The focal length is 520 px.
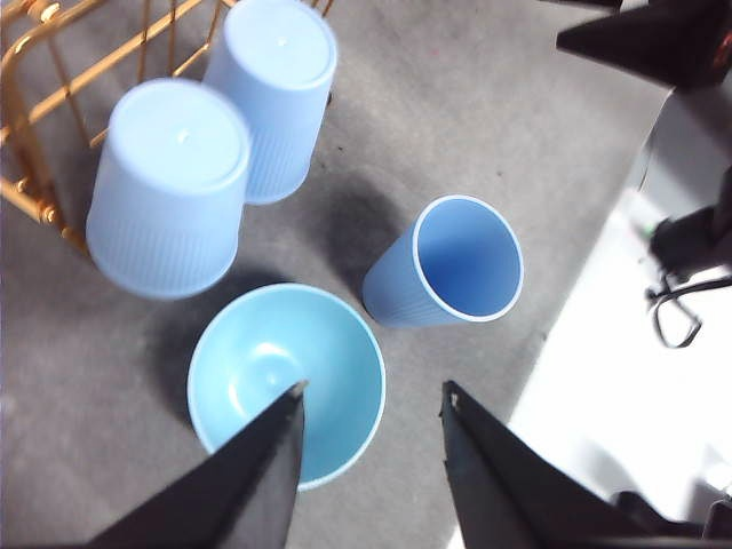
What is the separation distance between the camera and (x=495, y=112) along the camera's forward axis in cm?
52.9

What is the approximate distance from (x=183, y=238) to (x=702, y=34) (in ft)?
0.94

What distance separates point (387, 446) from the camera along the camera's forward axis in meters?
0.39

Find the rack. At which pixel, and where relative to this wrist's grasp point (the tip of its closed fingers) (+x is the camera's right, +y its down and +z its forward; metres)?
(46, 127), offset (-0.219, -0.128, 0.224)

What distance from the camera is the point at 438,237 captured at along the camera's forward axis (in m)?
0.38

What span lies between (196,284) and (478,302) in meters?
0.18

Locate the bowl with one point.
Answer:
(287, 383)

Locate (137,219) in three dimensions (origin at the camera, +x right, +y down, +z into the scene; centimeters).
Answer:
(-10.7, -2.5, 23.5)

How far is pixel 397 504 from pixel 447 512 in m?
0.04

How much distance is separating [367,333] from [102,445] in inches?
6.85

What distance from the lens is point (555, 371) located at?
471 millimetres

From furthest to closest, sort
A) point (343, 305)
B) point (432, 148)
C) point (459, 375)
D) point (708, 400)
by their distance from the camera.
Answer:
point (708, 400), point (432, 148), point (459, 375), point (343, 305)

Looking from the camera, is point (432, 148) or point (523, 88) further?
point (523, 88)

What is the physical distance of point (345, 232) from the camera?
42.1 centimetres

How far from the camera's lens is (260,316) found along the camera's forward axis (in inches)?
13.38

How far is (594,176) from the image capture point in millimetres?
565

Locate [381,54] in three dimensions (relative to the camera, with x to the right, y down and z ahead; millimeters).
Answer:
(6, -207, 487)

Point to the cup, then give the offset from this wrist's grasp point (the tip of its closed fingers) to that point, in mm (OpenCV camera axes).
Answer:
[448, 267], offset (55, -36, 270)

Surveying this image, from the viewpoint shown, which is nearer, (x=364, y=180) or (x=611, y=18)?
(x=611, y=18)

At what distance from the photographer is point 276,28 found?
0.26 metres
